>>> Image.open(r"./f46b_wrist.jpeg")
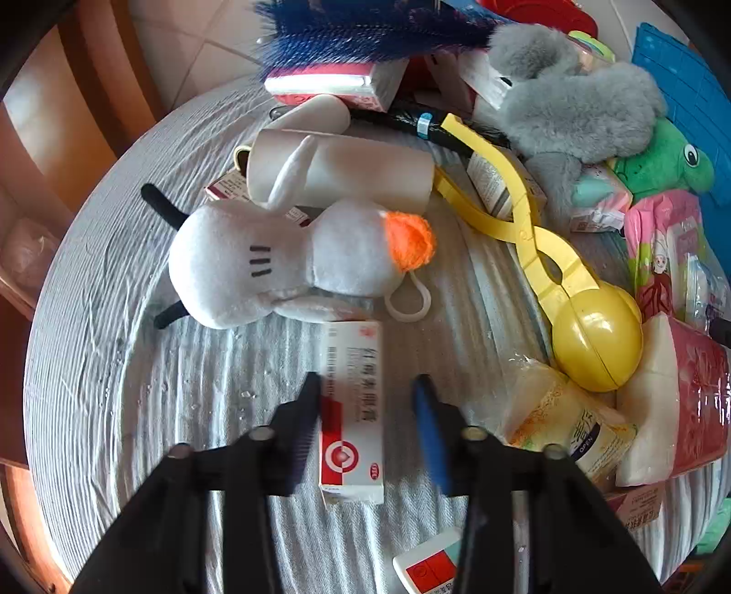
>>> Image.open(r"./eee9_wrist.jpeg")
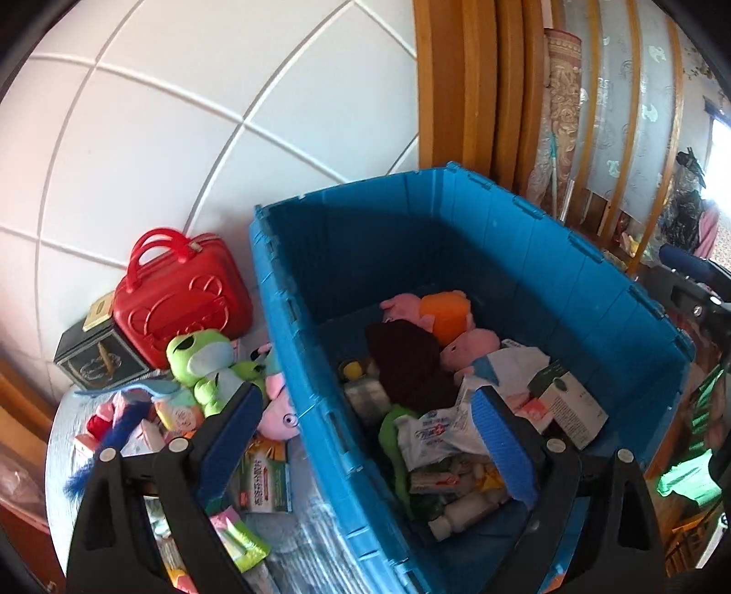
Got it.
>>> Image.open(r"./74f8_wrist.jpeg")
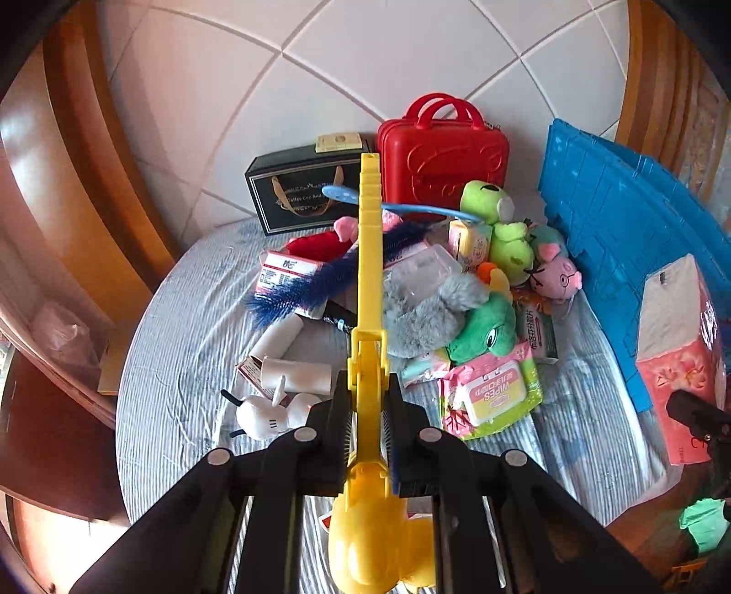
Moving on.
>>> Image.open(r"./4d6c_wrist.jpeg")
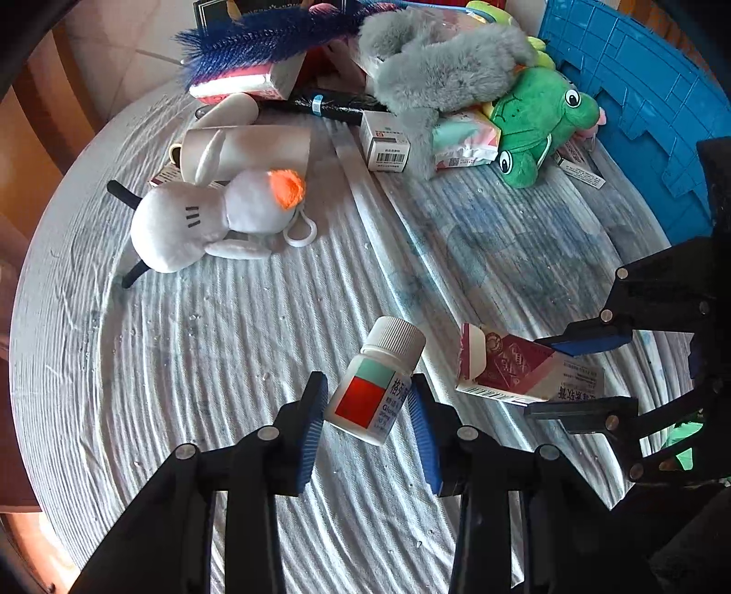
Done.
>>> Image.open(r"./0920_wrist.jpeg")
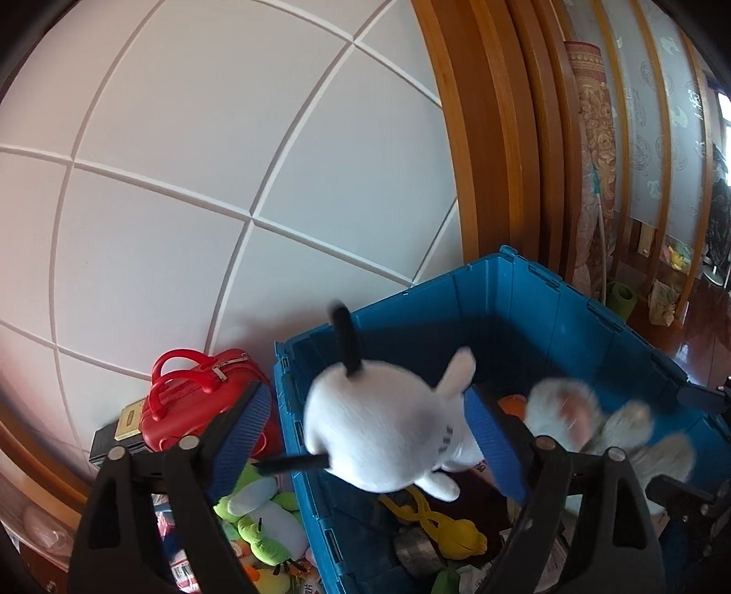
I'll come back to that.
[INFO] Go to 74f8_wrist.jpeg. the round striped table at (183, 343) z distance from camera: 0.458m
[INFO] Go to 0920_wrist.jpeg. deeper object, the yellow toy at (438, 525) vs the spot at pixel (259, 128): the spot at pixel (259, 128)
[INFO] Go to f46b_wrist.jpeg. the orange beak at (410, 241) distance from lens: 0.106m
